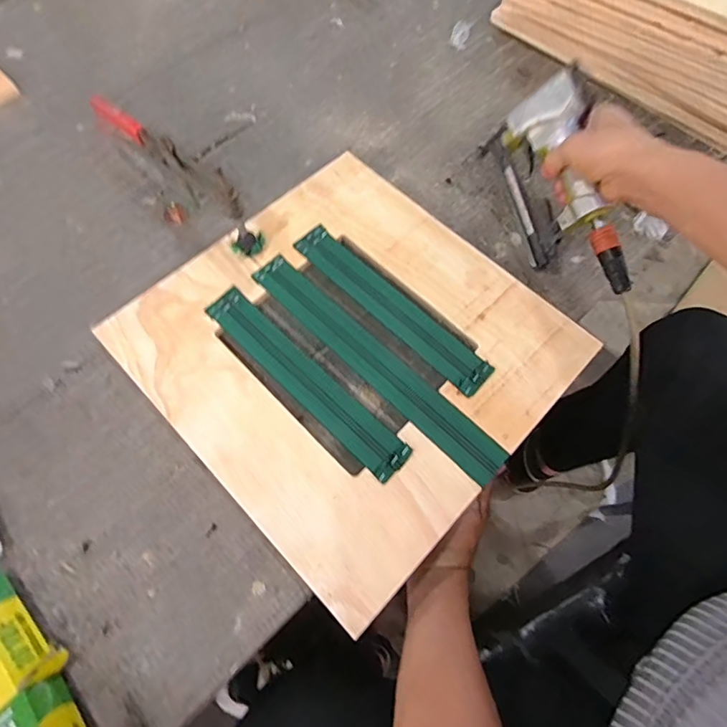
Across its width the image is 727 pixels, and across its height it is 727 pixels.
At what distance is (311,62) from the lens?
77.0 cm

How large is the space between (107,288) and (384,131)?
0.433m

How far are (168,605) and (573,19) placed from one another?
0.855 meters

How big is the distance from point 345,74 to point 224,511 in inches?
26.17

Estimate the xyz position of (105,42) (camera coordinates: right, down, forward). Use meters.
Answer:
(-0.422, -0.525, 0.790)

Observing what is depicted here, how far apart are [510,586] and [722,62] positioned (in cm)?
87.8

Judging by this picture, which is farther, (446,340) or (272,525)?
(446,340)

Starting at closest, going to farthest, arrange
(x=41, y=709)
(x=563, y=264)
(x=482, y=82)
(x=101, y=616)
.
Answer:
(x=41, y=709) < (x=101, y=616) < (x=563, y=264) < (x=482, y=82)

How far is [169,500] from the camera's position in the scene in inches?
19.73

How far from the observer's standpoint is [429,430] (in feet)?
1.668

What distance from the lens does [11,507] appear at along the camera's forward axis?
0.499 m

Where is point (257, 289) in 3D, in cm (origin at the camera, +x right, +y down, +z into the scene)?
(-12.9, -9.0, 58.4)

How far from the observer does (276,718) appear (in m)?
0.461

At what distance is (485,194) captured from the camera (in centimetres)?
64.6

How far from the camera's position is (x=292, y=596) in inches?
18.23

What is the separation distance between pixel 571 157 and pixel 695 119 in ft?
0.928

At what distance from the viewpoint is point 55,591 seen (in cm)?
46.8

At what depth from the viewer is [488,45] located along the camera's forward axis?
2.499 feet

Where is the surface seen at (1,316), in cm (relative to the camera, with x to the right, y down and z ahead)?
(-45.0, -5.8, 59.9)

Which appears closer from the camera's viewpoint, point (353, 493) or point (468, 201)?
point (353, 493)

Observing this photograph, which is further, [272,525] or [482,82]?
[482,82]

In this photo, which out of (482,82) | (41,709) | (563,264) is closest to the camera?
(41,709)

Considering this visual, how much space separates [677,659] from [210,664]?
0.386 metres
